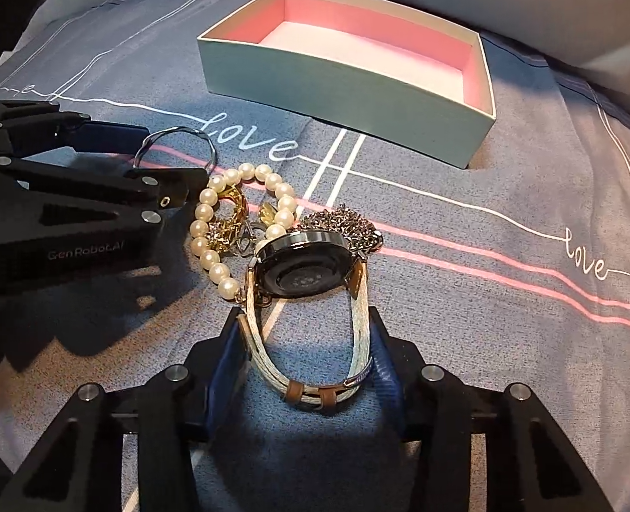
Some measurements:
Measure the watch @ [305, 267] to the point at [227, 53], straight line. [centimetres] Around 15.3 cm.
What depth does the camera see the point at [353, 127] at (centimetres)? Roughly 19.0 cm from the viewpoint.
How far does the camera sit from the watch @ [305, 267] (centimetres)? Maybe 11.6 cm.
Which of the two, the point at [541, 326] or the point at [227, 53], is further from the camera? The point at [227, 53] lies farther out.
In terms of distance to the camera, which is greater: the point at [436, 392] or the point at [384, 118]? The farther one is the point at [384, 118].
